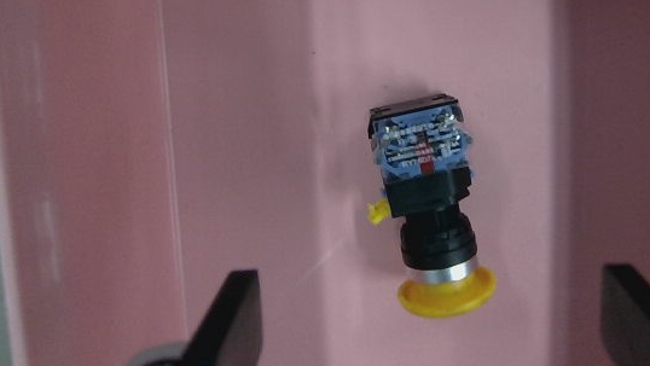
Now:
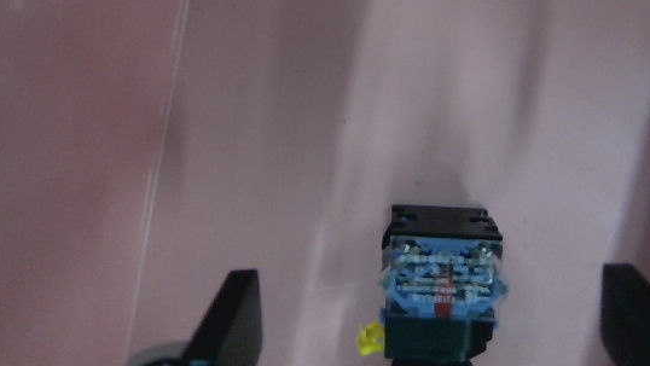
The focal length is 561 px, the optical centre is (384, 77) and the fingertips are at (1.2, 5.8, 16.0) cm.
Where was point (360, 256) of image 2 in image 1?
[355, 157]
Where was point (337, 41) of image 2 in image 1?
out of view
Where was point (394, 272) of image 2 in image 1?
[382, 149]
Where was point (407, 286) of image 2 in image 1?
[395, 157]
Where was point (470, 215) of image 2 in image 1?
[432, 98]
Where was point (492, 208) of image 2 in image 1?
[448, 91]
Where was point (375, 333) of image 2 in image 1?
[382, 206]
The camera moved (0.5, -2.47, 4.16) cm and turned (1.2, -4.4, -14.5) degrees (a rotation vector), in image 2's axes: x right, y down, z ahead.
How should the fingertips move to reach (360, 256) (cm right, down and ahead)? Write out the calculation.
Match in image 1: (355, 157)
Lens distortion: small
Without the rotation = (355, 157) rotated by (-1.2, 4.4, 14.5) degrees = (377, 164)
Shift in y = 164 - 256 = -92 px
Pixels from centre = 164 - 77 = 87 px
Depth = (focal length × move down - pixels from centre × move ahead) / shift = (561 × (-2.47) - 87 × 4.16) / (-92) = (-1385.67 - 361.92) / (-92) = -1747.59 / (-92) = 19.0 cm
Right of the camera = (x - centre x) × depth / focal length = (360 - 384) × 19.0 / 561 = -0.8 cm
Down from the camera = (y - centre y) × depth / focal length = (256 - 77) × 19.0 / 561 = 6.1 cm
From the fingertips = (right, down, depth) - fingertips = (-0.8, 6.1, 19.0) - (1.2, 5.8, 16.0) = (-2.0, 0.3, 3.0) cm
Is that point where the fingertips would close? no
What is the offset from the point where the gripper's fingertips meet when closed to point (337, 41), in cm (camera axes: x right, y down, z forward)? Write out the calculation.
Match in image 1: out of view, so can't triangulate
Estimated depth ≈ 18.5 cm
Right of the camera = (x - centre x) × depth / focal length = (337 - 384) × 18.5 / 561 = -1.5 cm
Down from the camera = (y - centre y) × depth / focal length = (41 - 77) × 18.5 / 561 = -1.2 cm
From the fingertips = (right, down, depth) - fingertips = (-1.5, -1.2, 18.5) - (1.2, 5.8, 16.0) = (-2.7, -7.0, 2.5) cm
Is that point where the fingertips would close? no
